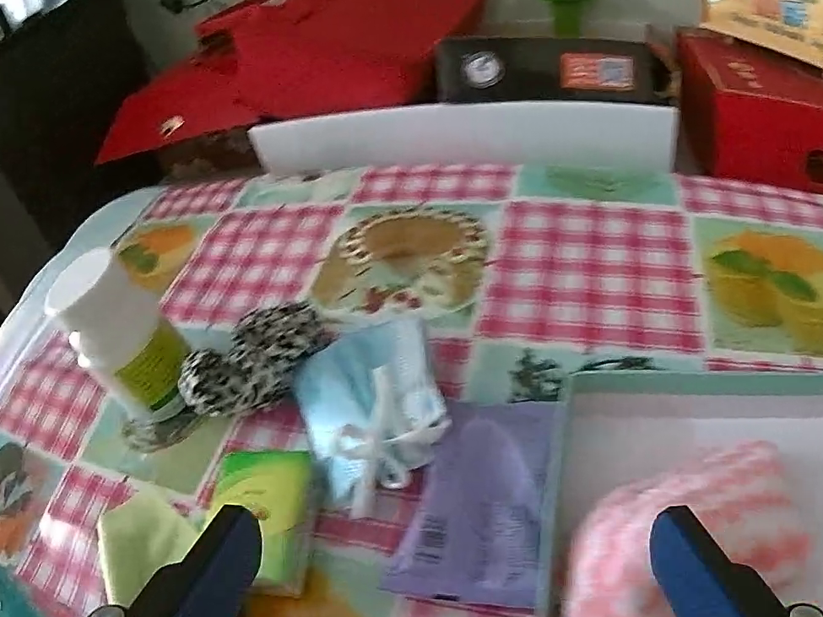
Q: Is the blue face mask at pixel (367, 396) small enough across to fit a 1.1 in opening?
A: No
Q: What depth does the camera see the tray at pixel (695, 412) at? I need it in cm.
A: Approx. 21.9 cm
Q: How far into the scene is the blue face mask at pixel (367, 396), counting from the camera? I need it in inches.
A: Approx. 9.3 in
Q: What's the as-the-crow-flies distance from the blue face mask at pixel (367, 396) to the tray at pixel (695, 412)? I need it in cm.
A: Approx. 15.2 cm
